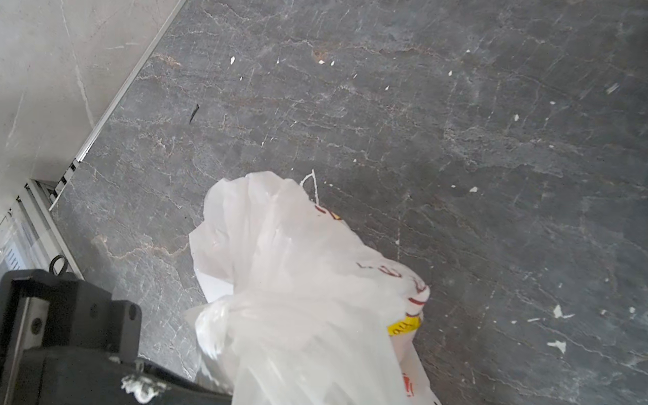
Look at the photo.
Query: Is the surface at 279,144 nearer than 200 millimeters to the camera or not? True or false?
Result: False.
Query: Of the surface at 33,389 and the surface at 513,124, which is a longer way from the camera?
Result: The surface at 513,124.
Query: What distance is the surface at 433,155 from the camera at (mm)? A rough figure will do.
Result: Approximately 371 millimeters.
Query: Which is at less depth: the surface at 389,19 or the surface at 627,150?
Result: The surface at 627,150.
